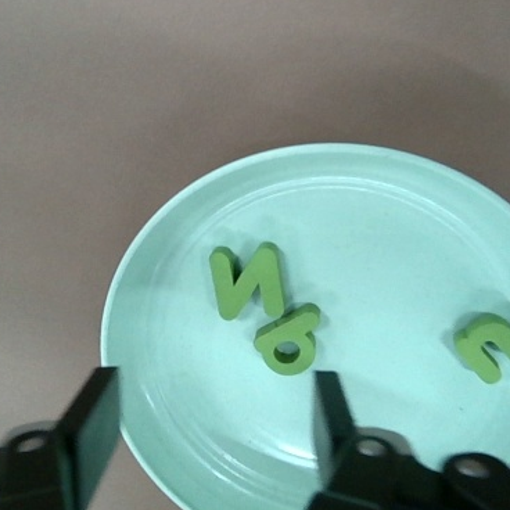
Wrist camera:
| TCP correction for the green plate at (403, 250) | Right 7.4 centimeters and up 4.0 centimeters. |
| forward distance from the fingertips along the gripper's axis to the green plate | 6.0 centimeters. |
